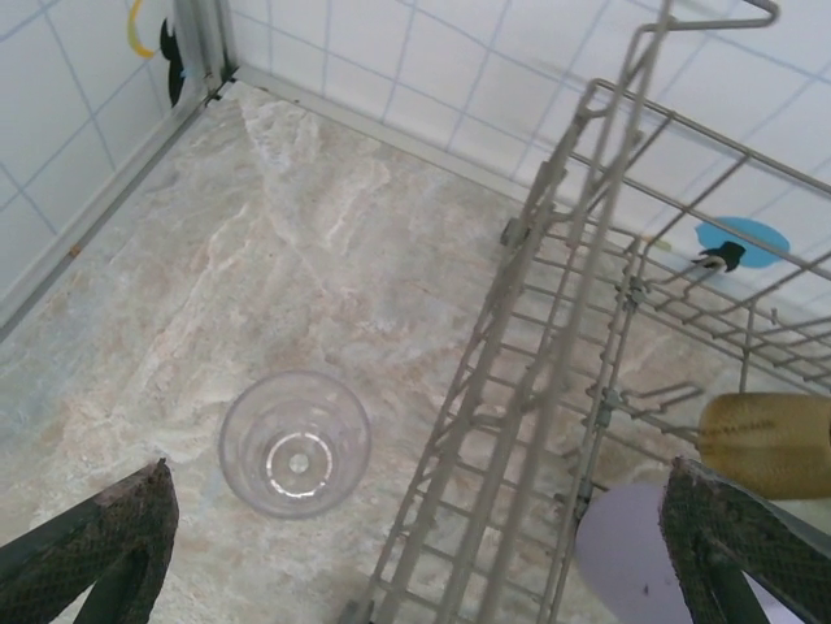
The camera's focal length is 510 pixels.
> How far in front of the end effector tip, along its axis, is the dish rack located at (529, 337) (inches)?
12.3
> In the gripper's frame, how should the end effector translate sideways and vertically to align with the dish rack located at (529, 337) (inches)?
right: 3.8 / down: 5.8
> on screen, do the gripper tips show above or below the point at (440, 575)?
above
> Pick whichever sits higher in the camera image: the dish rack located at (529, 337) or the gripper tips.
the dish rack located at (529, 337)
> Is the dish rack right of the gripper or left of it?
right
